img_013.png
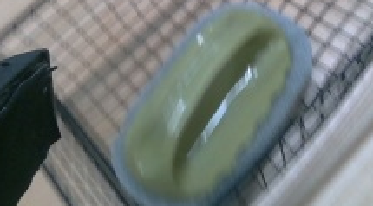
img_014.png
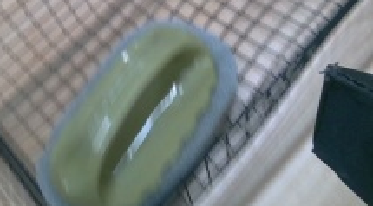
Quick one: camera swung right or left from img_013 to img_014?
Right.
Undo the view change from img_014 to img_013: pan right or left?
Right.
